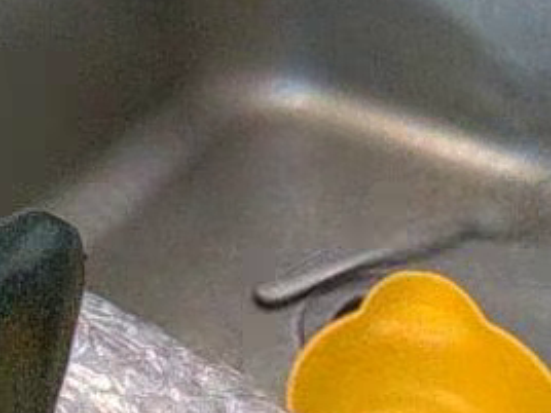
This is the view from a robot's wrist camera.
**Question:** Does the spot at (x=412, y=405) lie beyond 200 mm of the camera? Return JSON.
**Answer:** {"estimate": true}

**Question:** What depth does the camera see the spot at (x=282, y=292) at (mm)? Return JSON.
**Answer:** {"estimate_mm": 422}

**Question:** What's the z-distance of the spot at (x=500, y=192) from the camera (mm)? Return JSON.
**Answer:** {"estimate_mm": 465}

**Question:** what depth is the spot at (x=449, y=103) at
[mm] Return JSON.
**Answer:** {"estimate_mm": 480}

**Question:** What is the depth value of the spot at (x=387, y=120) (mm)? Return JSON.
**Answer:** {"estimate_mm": 498}

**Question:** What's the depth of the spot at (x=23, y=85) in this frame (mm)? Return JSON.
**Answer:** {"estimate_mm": 395}

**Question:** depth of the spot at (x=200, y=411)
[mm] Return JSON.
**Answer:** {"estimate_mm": 158}

